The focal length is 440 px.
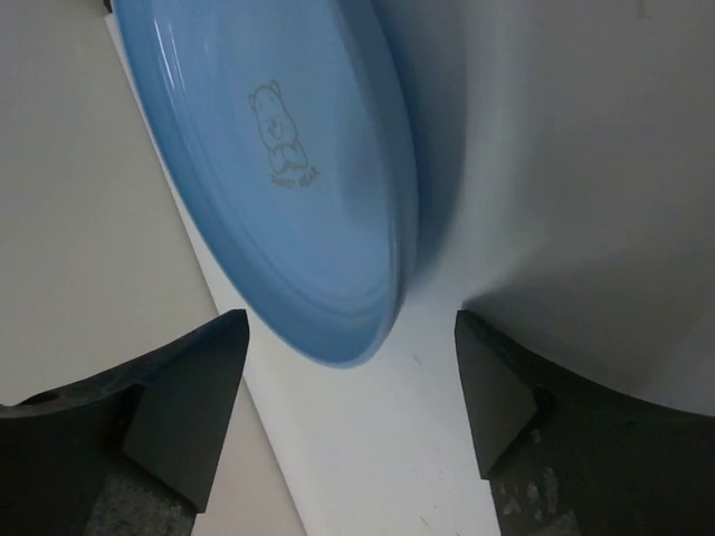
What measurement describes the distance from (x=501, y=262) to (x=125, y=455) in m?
0.101

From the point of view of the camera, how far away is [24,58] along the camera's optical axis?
0.315m

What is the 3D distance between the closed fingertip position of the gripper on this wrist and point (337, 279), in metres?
0.052

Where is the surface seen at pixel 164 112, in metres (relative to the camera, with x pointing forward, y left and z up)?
(0.243, 0.113, 0.085)

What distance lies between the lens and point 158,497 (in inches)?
3.41

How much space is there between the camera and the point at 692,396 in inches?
3.85

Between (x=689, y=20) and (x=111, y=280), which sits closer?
(x=689, y=20)

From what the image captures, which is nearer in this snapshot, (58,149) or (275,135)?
(275,135)

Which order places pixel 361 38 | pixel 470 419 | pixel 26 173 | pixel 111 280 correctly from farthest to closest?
pixel 111 280, pixel 26 173, pixel 470 419, pixel 361 38

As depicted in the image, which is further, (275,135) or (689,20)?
(275,135)

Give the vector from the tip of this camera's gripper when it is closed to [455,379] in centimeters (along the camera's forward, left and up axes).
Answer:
(2.2, -4.0, -2.6)

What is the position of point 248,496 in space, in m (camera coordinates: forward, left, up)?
(0.620, 0.170, -0.330)

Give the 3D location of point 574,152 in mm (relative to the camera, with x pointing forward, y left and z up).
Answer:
(95, -45, 25)

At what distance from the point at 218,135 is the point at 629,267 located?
20.9cm

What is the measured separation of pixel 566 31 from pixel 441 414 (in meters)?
0.153

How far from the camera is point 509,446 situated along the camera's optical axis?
9.2 centimetres

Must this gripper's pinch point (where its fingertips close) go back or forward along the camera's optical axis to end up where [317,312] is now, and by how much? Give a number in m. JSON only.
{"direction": "forward", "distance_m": 0.069}

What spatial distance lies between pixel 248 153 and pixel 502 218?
0.145m

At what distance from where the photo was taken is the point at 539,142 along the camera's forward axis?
10.1 centimetres

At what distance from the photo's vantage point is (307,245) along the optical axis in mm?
208

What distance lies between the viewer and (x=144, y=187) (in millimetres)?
398

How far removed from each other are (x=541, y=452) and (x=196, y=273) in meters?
0.440

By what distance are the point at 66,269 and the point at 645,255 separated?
431mm

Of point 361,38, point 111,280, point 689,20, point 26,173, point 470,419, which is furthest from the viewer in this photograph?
point 111,280

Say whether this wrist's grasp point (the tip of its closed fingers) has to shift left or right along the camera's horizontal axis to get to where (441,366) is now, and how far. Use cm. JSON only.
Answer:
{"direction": "right", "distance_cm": 3.5}

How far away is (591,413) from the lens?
6.4cm

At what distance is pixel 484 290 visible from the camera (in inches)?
5.39
